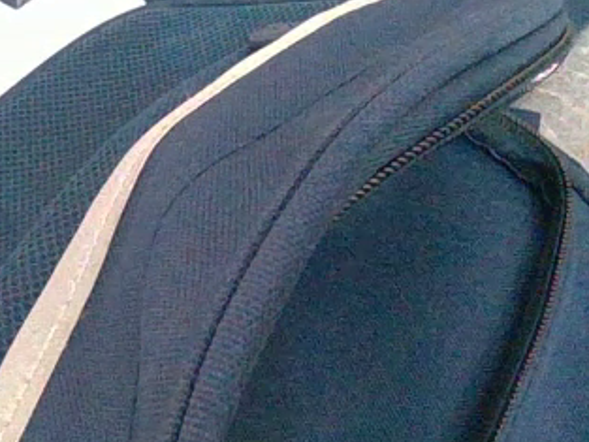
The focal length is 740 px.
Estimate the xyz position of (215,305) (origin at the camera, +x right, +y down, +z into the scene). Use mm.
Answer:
(-10, 10, 89)

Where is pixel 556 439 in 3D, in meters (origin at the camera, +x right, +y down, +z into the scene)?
(0.053, 0.045, 0.161)

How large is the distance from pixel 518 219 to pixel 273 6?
86 millimetres

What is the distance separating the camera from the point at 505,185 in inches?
7.53

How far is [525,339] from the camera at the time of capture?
0.564 feet

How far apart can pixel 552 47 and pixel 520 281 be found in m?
0.064

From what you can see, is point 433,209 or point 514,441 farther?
point 433,209

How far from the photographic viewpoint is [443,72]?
11.8 cm

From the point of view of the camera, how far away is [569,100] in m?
0.353

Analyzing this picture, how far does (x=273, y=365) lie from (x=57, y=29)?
0.443 ft

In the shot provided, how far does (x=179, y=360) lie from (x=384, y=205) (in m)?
0.101

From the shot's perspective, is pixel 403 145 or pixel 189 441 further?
pixel 403 145

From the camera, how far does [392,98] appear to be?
4.38 inches

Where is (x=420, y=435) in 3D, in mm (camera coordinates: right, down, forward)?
(26, 45, 160)

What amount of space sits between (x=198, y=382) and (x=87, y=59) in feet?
0.440

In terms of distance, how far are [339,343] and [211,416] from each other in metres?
0.084

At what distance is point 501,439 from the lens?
0.157m

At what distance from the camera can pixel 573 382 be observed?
0.168m

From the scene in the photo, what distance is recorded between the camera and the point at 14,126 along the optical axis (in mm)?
179

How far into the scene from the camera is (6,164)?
6.88 inches

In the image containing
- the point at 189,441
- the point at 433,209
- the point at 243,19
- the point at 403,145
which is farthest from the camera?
the point at 243,19

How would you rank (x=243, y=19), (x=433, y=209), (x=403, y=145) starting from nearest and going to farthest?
(x=403, y=145) < (x=433, y=209) < (x=243, y=19)
